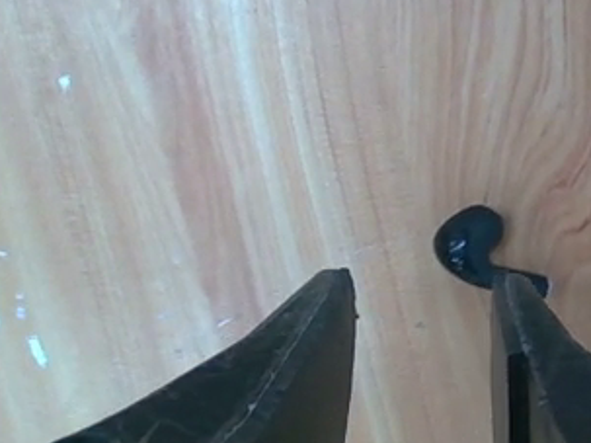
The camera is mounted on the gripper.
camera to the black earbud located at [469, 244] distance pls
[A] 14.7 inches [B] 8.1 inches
B

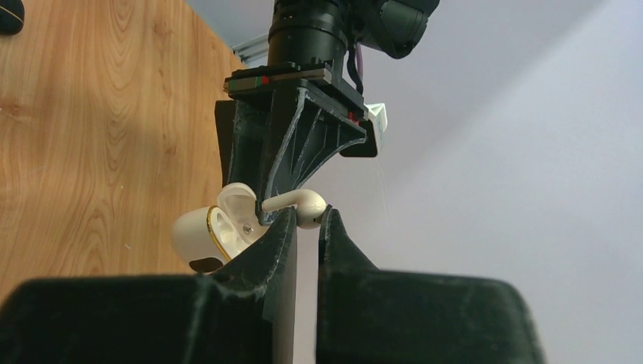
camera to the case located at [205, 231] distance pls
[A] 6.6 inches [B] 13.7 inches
A

